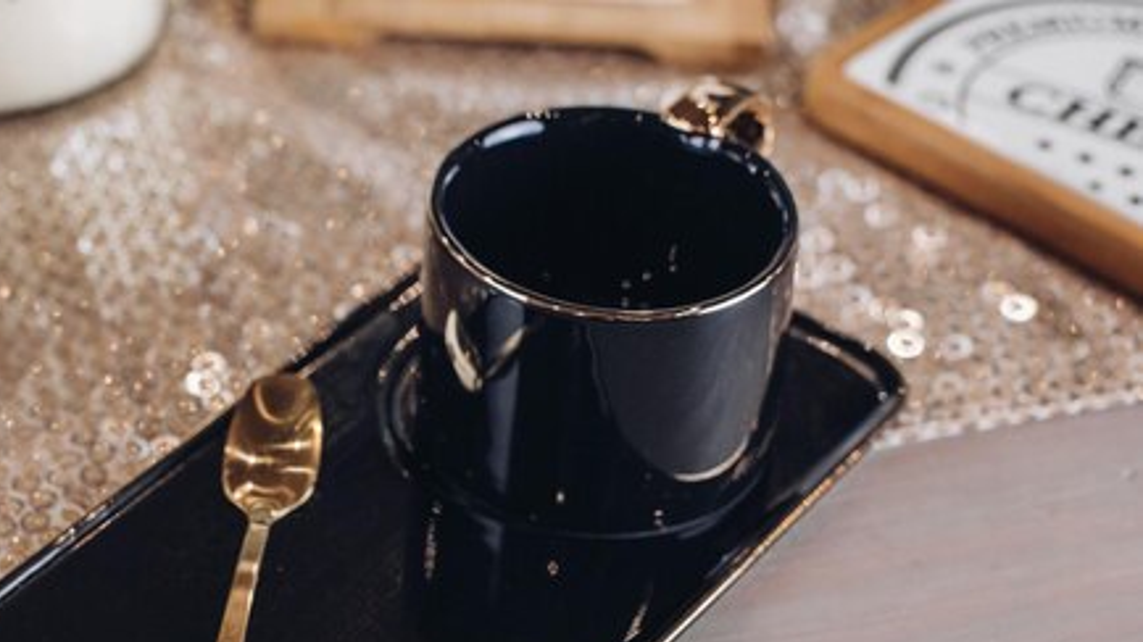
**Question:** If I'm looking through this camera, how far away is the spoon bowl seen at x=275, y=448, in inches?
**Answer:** About 24.7 inches

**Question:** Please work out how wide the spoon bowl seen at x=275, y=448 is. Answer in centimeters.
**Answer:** About 2.0 centimeters

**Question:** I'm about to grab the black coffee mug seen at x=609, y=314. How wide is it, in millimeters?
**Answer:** About 75 millimeters

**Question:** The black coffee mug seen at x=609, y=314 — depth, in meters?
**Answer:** About 0.560 meters

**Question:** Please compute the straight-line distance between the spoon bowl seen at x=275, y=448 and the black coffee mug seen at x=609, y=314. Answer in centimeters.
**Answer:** About 9.8 centimeters

